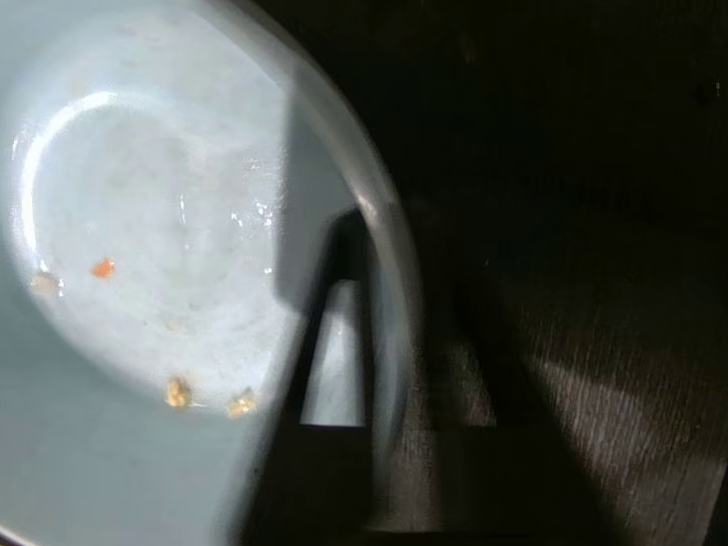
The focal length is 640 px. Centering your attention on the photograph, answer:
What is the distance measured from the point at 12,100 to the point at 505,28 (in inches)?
4.99

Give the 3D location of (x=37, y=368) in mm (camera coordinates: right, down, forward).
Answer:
(-98, 29, 190)

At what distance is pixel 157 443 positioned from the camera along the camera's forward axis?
190 mm

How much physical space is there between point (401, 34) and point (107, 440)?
0.140m

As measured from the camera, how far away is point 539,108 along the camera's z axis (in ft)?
0.492

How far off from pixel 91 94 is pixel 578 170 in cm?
12.1

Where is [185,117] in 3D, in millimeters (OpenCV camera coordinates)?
(-45, -39, 159)

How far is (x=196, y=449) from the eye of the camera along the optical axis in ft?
0.614

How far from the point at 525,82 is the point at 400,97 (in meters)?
0.029

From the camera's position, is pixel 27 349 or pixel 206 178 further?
pixel 27 349

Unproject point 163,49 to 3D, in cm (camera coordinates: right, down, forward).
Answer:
(-4.9, -5.4, 15.2)

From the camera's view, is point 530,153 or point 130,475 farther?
point 130,475

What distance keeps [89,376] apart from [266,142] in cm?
9.7

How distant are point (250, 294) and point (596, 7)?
0.106m

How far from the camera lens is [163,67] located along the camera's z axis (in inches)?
6.09

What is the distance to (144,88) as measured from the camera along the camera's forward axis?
0.157 metres

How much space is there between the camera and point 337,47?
15.3 centimetres

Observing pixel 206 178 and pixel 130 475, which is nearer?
pixel 206 178

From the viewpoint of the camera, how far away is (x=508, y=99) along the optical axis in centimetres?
15.1

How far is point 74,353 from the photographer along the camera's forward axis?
0.193 meters

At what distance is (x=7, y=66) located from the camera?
0.515ft
